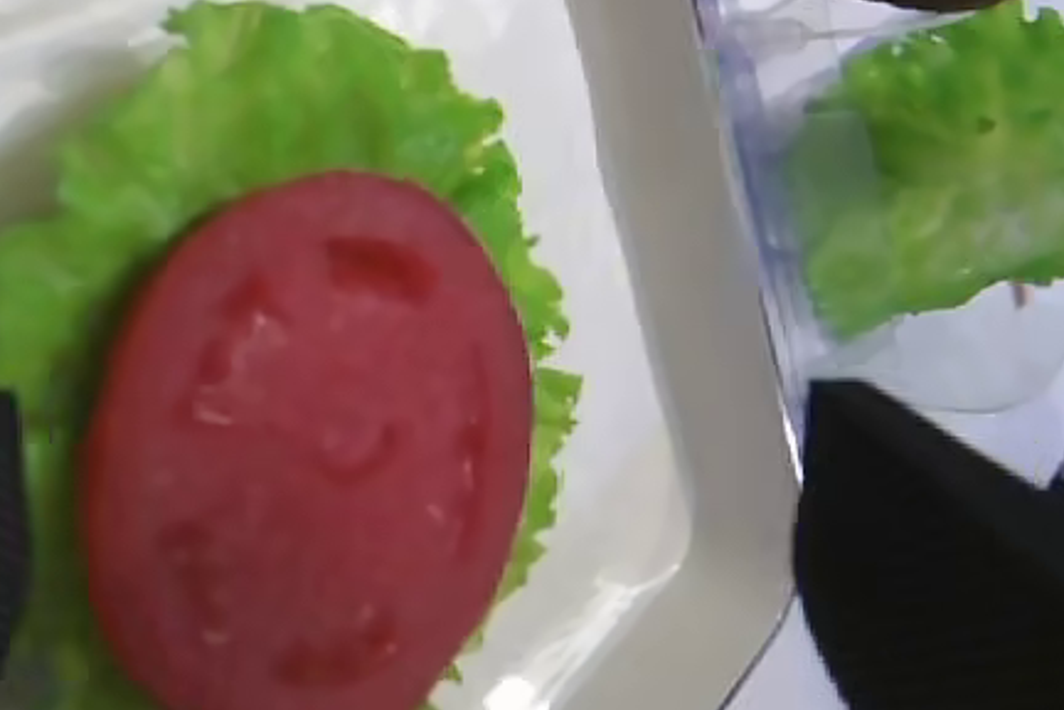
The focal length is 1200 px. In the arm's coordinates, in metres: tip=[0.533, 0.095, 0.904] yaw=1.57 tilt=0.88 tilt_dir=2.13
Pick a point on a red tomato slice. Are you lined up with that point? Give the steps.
Red tomato slice: pixel (301, 481)
Going straight down, the gripper lands at: (143, 422)
Gap right in the picture: about 0.026 m
Gap up in the picture: about -0.011 m
Picture right, in the arm's axes = (cos(yaw), sin(yaw)) = (cos(1.57), sin(1.57)) = (0.001, 1.000)
Picture up, in the arm's axes = (-sin(yaw), cos(yaw)) = (-1.000, 0.001)
Move = gap right * picture right + gap up * picture up = 0.026 * (0.001, 1.000) + (-0.011) * (-1.000, 0.001) = (0.011, 0.026) m
Goal = tip + move = (0.533, 0.095) + (0.011, 0.026) = (0.544, 0.121) m
Length of the move = sqrt(0.011^2 + 0.026^2) = 0.028 m
Lined up (within 0.02 m)? 0.028 >= 0.02, so no
